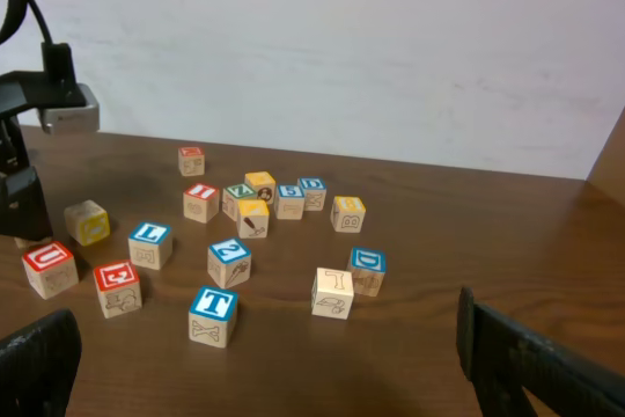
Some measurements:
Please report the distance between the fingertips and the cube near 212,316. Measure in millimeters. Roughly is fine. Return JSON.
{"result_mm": 187}

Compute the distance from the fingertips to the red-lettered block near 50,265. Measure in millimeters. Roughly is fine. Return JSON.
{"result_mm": 267}

